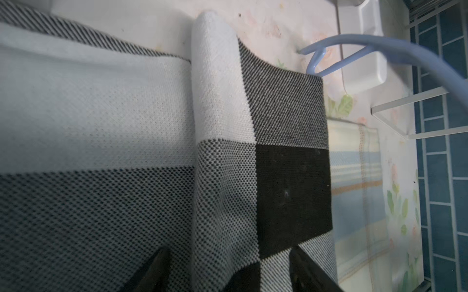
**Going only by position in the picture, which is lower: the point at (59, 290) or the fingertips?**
the point at (59, 290)

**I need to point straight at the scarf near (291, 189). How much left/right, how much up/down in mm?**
53 millimeters right; 1 millimeter up

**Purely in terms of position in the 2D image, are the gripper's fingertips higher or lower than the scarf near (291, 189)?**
lower

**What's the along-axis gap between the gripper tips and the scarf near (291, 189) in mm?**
~50 millimeters

